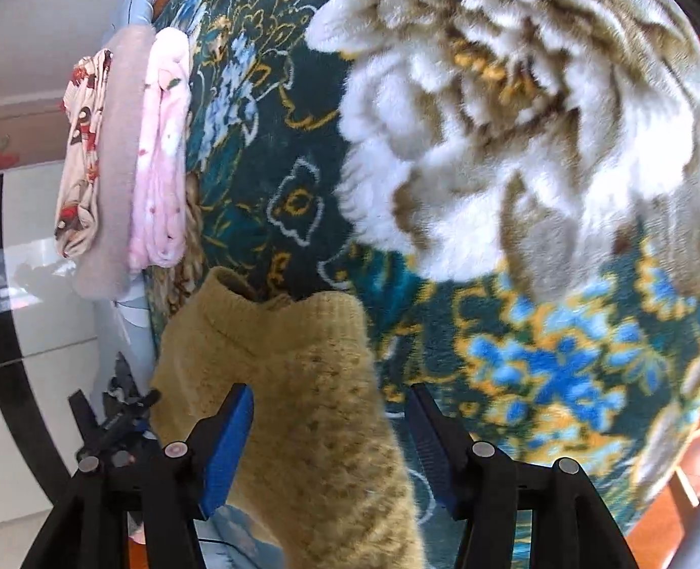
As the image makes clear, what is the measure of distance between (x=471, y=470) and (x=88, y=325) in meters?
1.928

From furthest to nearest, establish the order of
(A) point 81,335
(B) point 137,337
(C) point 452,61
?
1. (A) point 81,335
2. (B) point 137,337
3. (C) point 452,61

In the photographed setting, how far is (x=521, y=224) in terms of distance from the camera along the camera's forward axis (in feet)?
0.363

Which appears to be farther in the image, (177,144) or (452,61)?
(177,144)

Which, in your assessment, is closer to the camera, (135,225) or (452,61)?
(452,61)

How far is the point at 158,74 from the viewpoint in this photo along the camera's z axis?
22.3 centimetres

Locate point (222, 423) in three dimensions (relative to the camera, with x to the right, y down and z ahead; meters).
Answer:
(-0.038, 0.042, 0.081)

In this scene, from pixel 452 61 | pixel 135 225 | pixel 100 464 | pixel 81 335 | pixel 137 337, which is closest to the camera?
pixel 100 464

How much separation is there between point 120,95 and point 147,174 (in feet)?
0.315

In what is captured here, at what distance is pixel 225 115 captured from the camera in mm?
225

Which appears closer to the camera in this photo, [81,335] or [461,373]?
[461,373]

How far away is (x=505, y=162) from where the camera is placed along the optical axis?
0.358 ft

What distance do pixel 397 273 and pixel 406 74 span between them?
0.329 feet

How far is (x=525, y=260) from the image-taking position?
11.2 centimetres

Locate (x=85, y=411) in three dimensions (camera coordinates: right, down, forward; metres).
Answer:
(-0.372, 0.172, 0.292)

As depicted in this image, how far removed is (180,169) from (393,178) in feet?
0.835

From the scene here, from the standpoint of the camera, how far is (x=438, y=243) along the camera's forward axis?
13.5 cm

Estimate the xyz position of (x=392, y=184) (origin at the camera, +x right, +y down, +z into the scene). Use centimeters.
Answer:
(2.0, -4.8, 14.3)

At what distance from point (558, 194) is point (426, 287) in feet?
0.242

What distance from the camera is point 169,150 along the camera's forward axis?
263 millimetres

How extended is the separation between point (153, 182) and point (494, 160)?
0.306 meters

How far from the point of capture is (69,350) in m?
1.173

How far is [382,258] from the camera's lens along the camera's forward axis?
0.507 ft
